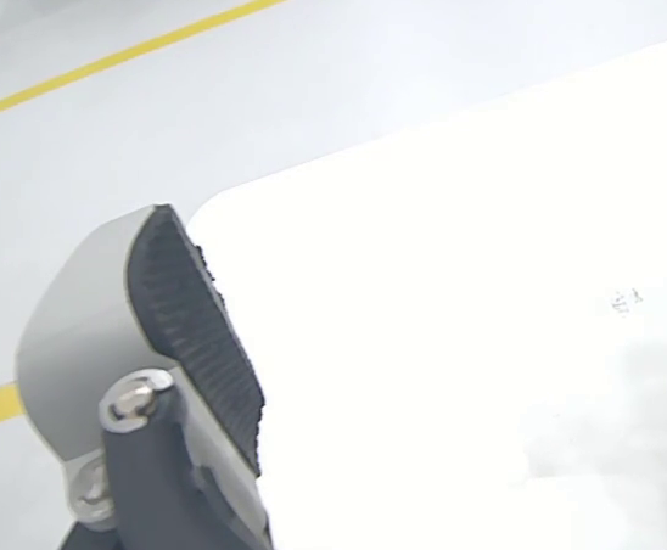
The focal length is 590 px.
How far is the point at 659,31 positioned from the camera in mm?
1383

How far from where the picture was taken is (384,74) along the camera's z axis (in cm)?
175.1

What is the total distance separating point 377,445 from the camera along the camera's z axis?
45.7 centimetres

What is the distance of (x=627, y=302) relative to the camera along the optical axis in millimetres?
417

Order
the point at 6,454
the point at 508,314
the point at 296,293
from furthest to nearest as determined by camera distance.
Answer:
1. the point at 6,454
2. the point at 296,293
3. the point at 508,314

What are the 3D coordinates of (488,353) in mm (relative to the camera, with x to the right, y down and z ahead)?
(120, 63, 451)

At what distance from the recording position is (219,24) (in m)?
2.327

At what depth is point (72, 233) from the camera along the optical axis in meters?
1.916

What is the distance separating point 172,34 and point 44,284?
45.14 inches

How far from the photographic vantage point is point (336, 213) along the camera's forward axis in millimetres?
606

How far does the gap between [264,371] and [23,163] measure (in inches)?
81.08

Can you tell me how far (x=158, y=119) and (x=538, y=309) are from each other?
1886 mm

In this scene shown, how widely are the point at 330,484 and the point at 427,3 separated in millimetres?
1797

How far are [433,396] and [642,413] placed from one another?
0.157 metres

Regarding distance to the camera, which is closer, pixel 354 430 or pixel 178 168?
pixel 354 430

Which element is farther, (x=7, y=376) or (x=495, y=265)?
(x=7, y=376)

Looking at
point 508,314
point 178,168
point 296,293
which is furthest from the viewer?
point 178,168

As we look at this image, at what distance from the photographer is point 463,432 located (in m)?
0.430

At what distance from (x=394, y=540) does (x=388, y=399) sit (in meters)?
0.102

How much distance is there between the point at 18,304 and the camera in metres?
1.822

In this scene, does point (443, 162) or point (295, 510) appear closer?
point (295, 510)

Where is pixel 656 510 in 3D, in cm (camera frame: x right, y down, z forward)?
(20.0, 15.2, 34.0)

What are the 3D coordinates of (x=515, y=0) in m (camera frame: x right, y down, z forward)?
(0.552, -0.866, 1.698)
